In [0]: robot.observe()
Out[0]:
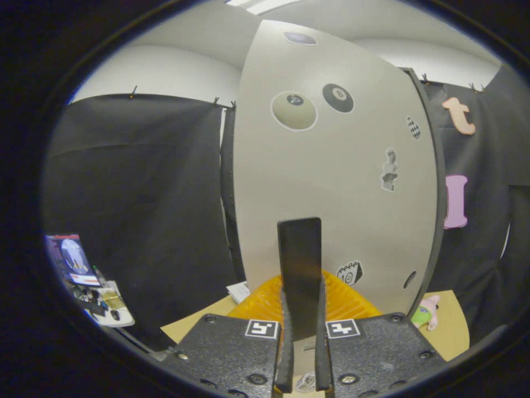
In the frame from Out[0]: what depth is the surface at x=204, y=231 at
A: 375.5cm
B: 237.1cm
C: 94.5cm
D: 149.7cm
C

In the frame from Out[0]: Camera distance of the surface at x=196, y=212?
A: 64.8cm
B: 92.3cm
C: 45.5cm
B

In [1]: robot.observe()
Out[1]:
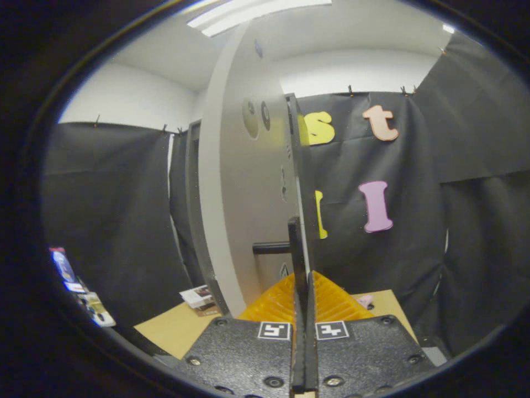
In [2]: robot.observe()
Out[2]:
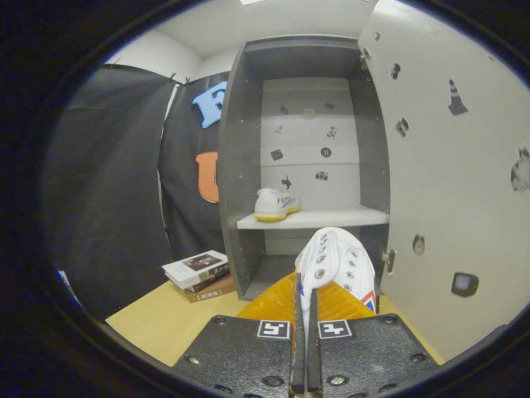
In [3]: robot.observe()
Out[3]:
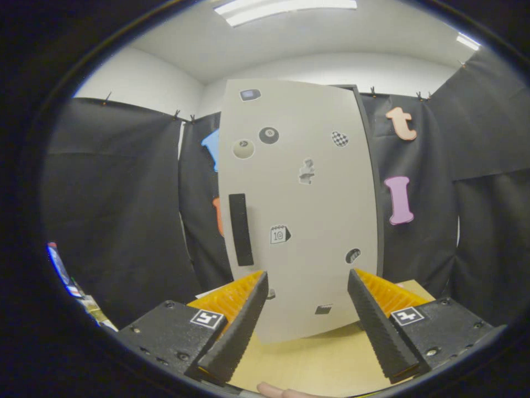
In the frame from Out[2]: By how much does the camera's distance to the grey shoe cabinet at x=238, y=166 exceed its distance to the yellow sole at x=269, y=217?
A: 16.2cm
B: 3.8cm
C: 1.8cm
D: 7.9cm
D

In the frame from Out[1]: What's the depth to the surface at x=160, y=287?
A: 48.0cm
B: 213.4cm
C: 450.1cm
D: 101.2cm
D

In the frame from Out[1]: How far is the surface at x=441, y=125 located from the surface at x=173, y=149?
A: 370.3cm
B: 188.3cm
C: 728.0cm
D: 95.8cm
B

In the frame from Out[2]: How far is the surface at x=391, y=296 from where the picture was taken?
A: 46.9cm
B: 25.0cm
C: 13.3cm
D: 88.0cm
B

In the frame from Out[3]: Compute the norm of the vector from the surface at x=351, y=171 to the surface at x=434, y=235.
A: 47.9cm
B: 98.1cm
B

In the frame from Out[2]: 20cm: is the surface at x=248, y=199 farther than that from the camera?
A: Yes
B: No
A

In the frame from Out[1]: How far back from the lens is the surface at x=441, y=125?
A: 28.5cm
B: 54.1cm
B

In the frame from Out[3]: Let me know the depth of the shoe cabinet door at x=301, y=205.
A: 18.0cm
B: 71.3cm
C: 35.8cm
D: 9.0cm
C

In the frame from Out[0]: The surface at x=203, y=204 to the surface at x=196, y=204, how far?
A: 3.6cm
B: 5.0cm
A

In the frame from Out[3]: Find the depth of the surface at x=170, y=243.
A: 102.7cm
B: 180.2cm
A

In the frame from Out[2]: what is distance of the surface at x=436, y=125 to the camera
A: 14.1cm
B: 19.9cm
A

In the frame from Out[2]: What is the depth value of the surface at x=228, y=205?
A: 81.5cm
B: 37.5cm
B

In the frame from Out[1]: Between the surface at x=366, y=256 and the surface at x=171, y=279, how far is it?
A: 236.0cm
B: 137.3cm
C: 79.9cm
B

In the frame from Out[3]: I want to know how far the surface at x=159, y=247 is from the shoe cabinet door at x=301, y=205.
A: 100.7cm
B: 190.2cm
A

